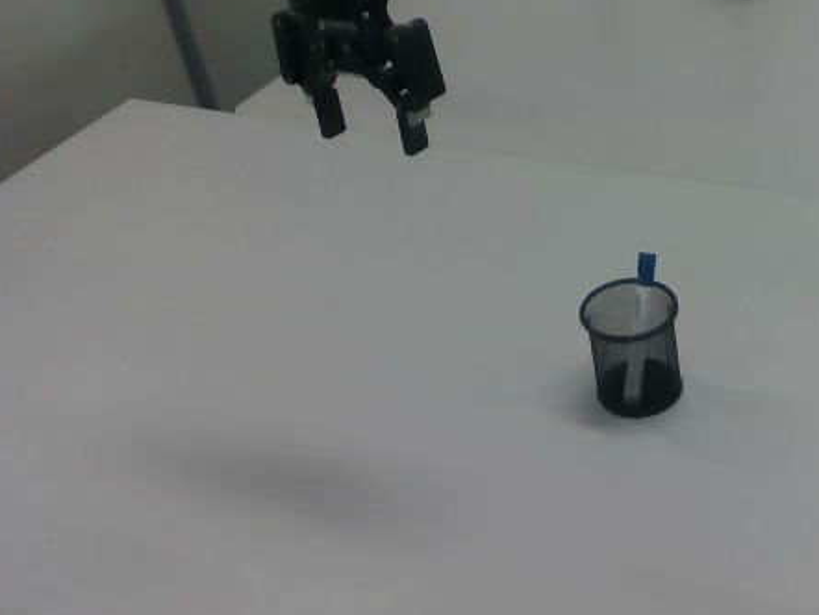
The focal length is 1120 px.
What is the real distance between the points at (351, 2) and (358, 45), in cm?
3.8
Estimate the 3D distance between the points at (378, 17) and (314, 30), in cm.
6.6
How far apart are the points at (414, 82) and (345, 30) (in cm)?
7.0
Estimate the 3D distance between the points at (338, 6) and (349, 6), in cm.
0.8
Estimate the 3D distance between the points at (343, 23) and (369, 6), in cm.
3.1
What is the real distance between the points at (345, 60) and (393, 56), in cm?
3.6
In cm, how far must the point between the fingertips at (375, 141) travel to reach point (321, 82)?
6.4
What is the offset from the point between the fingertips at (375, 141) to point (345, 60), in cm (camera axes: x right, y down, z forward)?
-1.5, -5.9, -4.2
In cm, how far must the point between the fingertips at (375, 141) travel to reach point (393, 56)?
7.7
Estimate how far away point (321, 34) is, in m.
0.852
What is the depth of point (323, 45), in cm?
84.4
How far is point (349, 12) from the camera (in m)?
0.806
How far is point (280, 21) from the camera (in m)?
0.871
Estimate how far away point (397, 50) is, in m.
0.810
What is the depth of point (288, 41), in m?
0.878
